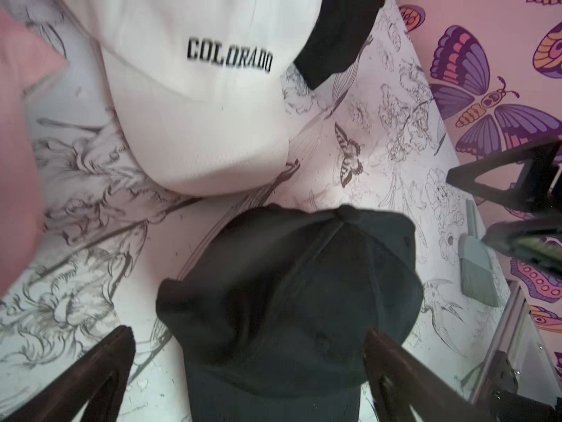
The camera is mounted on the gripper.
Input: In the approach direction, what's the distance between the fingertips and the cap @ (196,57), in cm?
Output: 15.1 centimeters
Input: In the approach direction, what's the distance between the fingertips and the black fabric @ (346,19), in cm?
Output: 28.9 centimeters
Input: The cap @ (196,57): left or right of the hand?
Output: left
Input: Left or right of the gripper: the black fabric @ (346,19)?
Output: right
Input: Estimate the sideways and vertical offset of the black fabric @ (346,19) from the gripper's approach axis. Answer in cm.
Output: right 11.8 centimeters / up 14.8 centimeters
